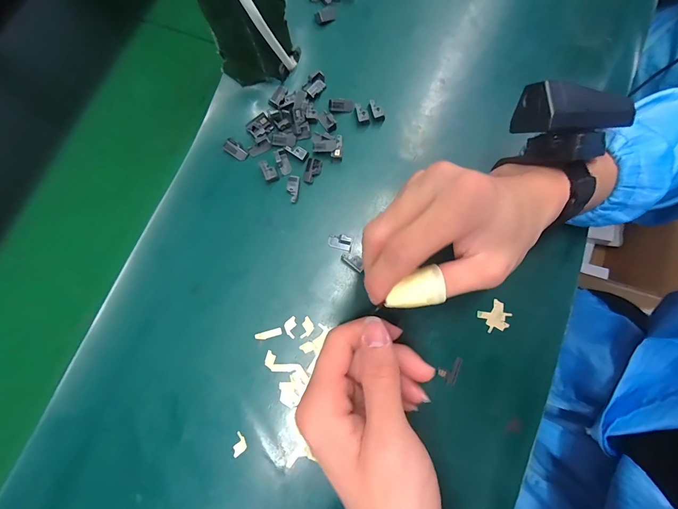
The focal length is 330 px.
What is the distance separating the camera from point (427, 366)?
0.706 feet

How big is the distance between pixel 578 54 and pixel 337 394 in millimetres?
379

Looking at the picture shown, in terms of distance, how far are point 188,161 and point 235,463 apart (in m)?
0.259

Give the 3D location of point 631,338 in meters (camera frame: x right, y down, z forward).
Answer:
(0.317, 0.091, 0.355)

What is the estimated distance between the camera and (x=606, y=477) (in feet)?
0.999

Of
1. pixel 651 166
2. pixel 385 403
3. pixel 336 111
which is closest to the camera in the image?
pixel 385 403

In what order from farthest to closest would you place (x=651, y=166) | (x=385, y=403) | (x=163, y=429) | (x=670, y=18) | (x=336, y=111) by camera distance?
(x=670, y=18), (x=336, y=111), (x=163, y=429), (x=651, y=166), (x=385, y=403)

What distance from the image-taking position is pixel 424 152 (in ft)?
1.000

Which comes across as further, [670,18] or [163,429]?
[670,18]

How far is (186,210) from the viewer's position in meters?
0.294

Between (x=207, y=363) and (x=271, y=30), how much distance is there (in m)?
0.276

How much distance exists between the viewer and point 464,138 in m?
0.313

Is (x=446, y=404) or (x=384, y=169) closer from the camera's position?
(x=446, y=404)

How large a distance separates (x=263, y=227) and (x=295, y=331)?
95 millimetres

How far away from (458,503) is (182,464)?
8.42 inches

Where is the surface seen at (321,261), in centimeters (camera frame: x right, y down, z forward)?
(-1.5, 0.6, 28.4)

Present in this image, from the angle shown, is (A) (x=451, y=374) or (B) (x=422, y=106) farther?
(B) (x=422, y=106)

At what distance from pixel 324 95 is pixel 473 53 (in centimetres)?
15.3

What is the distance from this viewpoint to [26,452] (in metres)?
0.248

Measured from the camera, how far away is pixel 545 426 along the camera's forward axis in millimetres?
354

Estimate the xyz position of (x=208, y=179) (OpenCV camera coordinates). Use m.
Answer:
(-0.119, -0.069, 0.299)

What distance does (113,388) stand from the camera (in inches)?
10.30

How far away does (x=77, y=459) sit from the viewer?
0.254 metres
